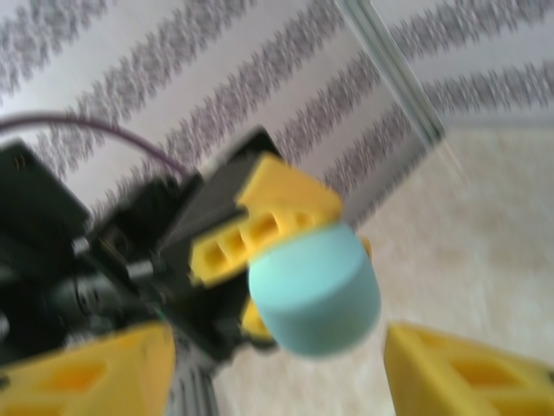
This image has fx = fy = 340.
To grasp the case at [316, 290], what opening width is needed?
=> 4.0 centimeters.
